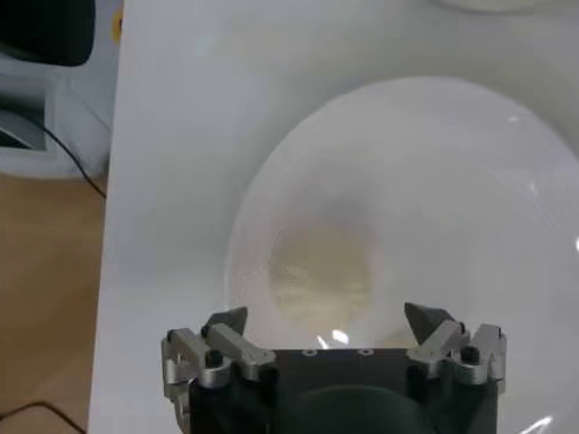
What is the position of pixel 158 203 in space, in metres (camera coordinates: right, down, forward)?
(-0.100, -0.010, 0.303)

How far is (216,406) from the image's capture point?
0.444 feet

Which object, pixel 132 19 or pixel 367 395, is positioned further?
pixel 132 19

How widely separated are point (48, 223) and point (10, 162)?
9.51 inches

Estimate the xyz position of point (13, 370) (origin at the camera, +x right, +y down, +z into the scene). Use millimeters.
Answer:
(-718, 401, 1036)

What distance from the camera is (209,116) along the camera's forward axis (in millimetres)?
304

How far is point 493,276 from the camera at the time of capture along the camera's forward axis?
1.031 feet

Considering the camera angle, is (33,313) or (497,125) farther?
(33,313)

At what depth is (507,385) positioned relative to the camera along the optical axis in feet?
1.043

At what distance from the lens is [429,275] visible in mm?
312

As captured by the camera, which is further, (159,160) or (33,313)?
(33,313)

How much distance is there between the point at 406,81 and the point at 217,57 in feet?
0.475

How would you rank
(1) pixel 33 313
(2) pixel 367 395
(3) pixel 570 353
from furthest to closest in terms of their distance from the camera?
(1) pixel 33 313
(3) pixel 570 353
(2) pixel 367 395

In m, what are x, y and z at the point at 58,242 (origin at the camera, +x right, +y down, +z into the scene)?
(-0.597, 0.066, 1.031)

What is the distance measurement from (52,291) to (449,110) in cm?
108.3

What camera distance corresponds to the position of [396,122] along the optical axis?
0.294 metres

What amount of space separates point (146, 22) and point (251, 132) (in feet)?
0.373

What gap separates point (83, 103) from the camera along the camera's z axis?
2.608 ft

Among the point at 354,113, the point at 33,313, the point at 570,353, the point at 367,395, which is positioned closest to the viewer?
the point at 367,395

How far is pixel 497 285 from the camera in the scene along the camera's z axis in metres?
0.315

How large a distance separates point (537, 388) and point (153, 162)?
0.369 meters

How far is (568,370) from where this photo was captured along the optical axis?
12.43 inches

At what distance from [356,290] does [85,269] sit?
3.085ft
